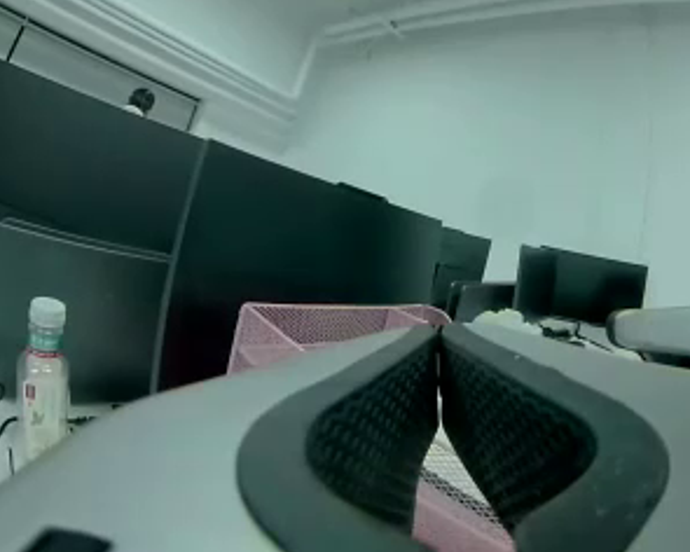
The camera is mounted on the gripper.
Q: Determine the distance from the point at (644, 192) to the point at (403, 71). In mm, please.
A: roughly 2306 mm
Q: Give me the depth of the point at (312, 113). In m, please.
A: roughly 3.621 m
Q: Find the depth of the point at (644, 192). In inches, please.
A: roughly 59.0 in
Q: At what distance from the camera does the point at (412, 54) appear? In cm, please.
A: roughly 275.4 cm
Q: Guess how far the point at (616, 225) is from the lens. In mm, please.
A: roughly 1622 mm
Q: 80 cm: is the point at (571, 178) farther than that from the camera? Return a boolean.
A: true
